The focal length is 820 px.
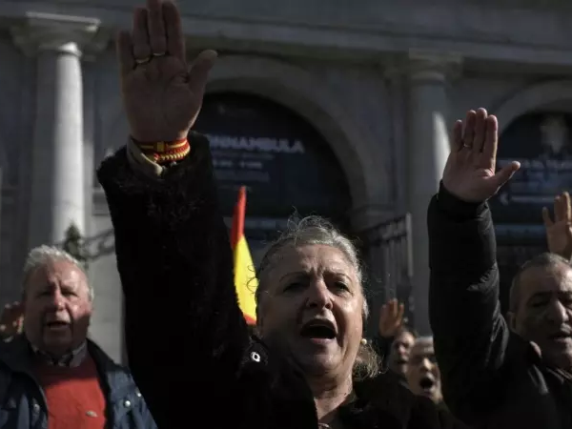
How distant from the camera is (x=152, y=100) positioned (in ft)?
4.67

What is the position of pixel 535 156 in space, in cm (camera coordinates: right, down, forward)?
(403, -93, 1322)

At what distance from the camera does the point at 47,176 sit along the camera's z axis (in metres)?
9.92

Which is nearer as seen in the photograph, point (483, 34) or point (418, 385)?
point (418, 385)

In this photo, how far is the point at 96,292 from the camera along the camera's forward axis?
10.1 m

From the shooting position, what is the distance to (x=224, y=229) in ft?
4.90

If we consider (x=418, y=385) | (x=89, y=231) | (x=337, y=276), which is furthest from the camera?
(x=89, y=231)

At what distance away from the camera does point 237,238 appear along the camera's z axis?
6691mm

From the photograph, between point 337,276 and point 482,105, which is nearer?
point 337,276

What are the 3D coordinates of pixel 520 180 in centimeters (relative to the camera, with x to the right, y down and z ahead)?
(369, -53, 1292)

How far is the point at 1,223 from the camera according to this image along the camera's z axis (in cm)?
1002

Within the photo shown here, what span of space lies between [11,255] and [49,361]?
22.7 ft

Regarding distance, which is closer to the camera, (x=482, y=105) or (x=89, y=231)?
(x=89, y=231)

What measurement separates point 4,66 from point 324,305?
951 cm

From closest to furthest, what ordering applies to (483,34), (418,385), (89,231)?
(418,385) → (89,231) → (483,34)

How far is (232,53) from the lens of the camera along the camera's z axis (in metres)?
11.5

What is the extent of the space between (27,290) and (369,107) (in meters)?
8.85

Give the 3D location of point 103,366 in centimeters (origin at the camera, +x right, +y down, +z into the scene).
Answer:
(-79, 66, 359)

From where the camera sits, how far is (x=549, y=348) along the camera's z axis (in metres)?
2.82

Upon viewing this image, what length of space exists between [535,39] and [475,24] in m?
1.03

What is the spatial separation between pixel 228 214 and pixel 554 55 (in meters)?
5.50

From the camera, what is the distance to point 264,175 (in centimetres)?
1184

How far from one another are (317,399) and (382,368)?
662 mm
